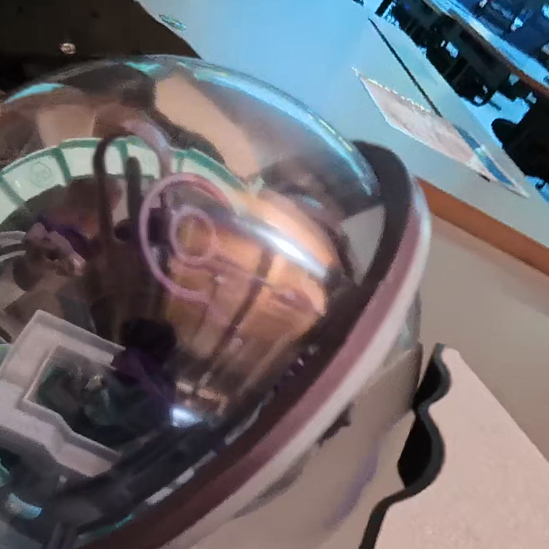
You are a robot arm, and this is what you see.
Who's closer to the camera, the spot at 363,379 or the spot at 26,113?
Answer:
the spot at 363,379
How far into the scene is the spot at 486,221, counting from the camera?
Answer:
77.1 cm
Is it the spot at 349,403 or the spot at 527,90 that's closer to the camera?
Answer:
the spot at 349,403
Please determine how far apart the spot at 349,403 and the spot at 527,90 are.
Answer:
354.7 cm
